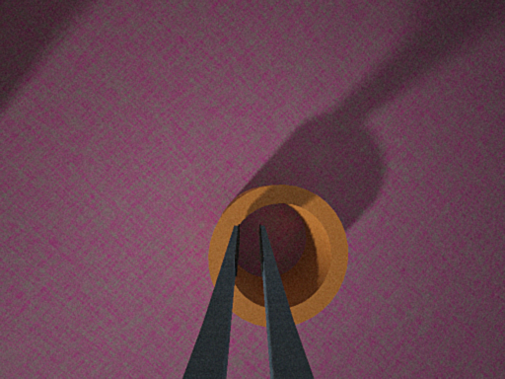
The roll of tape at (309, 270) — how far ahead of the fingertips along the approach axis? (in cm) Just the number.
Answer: 1.3
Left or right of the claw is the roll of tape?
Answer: right
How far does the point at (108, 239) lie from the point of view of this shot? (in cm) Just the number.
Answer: 16.6
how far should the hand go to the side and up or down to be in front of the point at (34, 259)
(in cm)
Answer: 18.7 to the left and 4.3 down
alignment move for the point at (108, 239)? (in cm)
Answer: 12.7 to the left and 3.1 down
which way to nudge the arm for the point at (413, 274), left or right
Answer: right
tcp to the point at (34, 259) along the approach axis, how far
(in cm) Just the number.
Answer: 2.1
